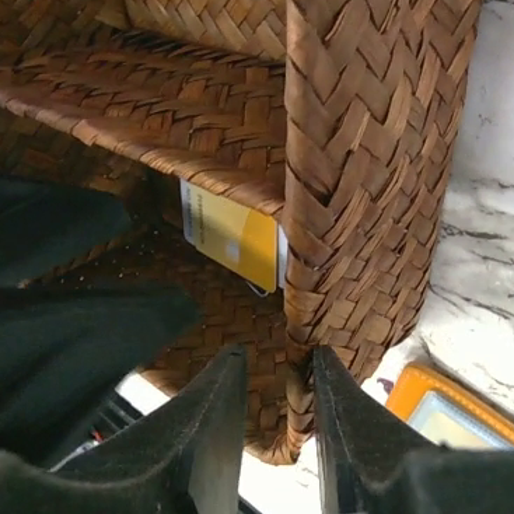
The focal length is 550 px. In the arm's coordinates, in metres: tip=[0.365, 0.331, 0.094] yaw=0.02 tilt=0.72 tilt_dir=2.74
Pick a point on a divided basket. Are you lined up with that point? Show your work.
Divided basket: pixel (136, 76)
Where the gripper would land if lowered straight down: (279, 354)
Error right in the picture ≈ -0.087 m
Error up in the picture ≈ 0.056 m
Picture right, in the arm's axes = (cos(yaw), sin(yaw)) = (cos(0.02), sin(0.02)) = (1.000, 0.020)
Picture up, in the arm's axes = (-sin(yaw), cos(yaw)) = (-0.020, 1.000)
Move = error right × picture right + error up × picture up = -0.087 × (1.000, 0.020) + 0.056 × (-0.020, 1.000) = (-0.088, 0.054) m
Goal = tip + move = (0.365, 0.331) + (-0.088, 0.054) = (0.277, 0.385) m
Distance to move = √((-0.088)² + 0.054²) = 0.103 m
Lined up (within 0.02 m)? 0.103 ≥ 0.02, so no
